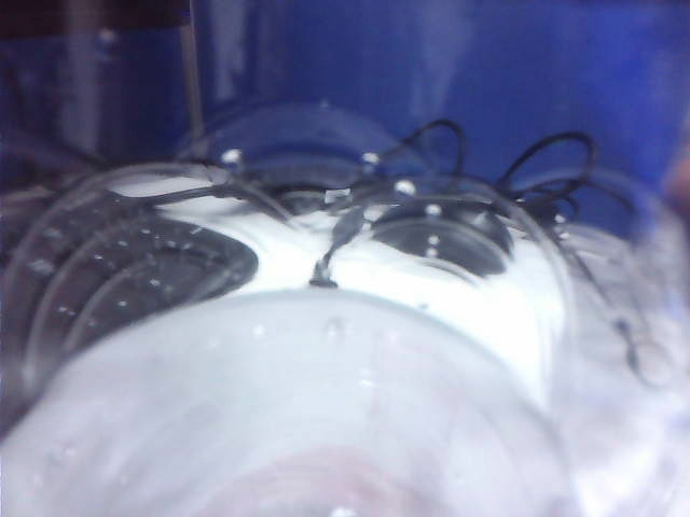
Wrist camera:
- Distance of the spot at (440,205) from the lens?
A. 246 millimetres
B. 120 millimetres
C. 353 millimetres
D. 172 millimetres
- C
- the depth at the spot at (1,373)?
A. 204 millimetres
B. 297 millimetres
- A
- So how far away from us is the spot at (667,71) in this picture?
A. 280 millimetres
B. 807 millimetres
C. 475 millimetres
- C
